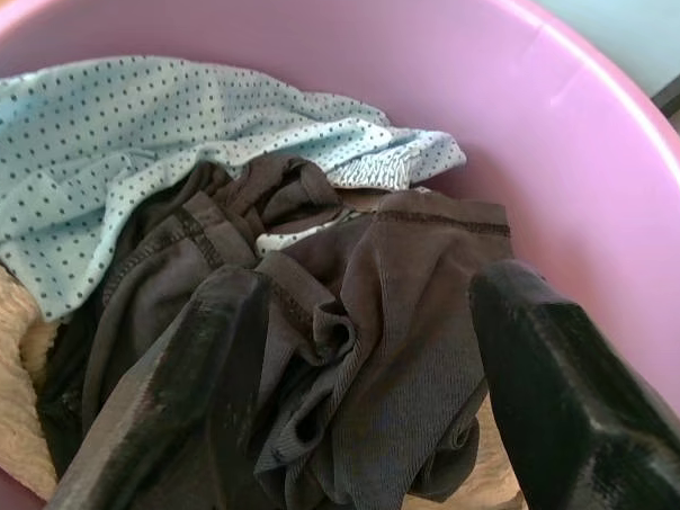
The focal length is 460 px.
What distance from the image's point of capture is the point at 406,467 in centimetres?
14.0

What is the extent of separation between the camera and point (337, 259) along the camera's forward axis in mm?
176

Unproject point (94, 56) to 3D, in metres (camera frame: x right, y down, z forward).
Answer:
(-0.110, -0.088, 0.200)

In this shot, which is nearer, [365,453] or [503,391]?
[503,391]

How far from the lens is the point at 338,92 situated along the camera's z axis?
0.265 meters

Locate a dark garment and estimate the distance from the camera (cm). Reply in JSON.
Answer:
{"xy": [358, 325], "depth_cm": 14.4}

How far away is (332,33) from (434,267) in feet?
0.479

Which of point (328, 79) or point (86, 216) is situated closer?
point (86, 216)

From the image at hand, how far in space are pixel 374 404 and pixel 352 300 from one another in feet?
0.111

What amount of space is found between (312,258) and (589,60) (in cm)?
14.9

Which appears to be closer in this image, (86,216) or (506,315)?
(506,315)

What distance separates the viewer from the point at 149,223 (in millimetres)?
184

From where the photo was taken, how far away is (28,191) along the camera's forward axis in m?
0.170

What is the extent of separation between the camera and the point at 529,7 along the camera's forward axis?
204mm

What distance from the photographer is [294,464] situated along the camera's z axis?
0.143 meters

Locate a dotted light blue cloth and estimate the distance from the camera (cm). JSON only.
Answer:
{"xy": [109, 146], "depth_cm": 19.9}

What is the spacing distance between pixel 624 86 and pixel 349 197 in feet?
0.414

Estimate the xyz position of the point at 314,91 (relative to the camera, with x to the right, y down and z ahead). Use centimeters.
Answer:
(-1.5, -9.6, 26.5)

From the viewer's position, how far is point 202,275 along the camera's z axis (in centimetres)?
16.8
